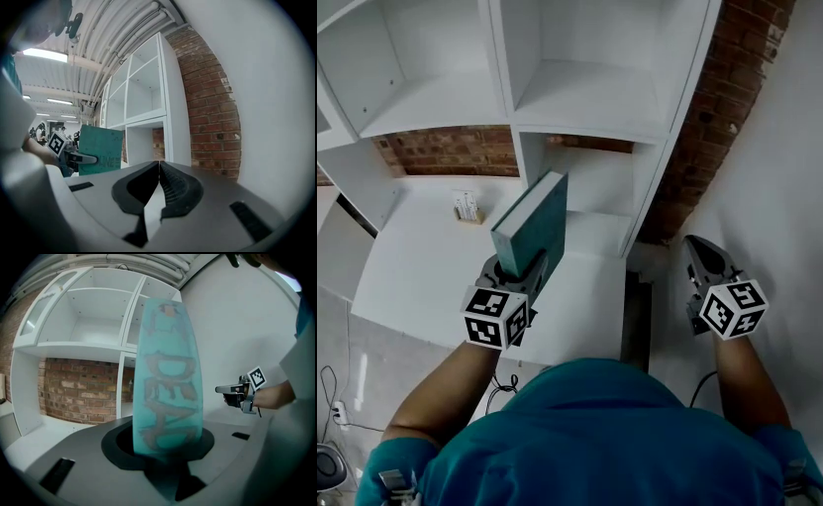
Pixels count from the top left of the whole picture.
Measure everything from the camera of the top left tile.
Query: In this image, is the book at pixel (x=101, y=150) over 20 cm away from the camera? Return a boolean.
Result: true
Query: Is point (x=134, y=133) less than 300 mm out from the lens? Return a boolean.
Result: false
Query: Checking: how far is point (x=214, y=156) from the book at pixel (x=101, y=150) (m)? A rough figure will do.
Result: I get 0.60 m.
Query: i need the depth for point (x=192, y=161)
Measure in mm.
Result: About 463 mm.
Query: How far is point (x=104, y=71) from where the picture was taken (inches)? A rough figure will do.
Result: 54 in from the camera.
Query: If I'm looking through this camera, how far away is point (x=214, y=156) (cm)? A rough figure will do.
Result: About 38 cm from the camera.
